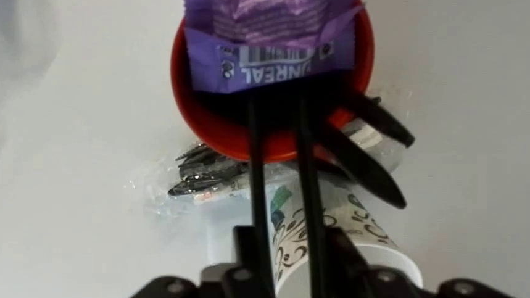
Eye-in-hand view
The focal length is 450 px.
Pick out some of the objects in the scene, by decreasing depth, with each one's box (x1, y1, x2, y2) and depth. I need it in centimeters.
1. clear plastic bag: [128, 84, 411, 218]; 35.0 cm
2. black plastic utensil: [308, 115, 407, 209]; 19.3 cm

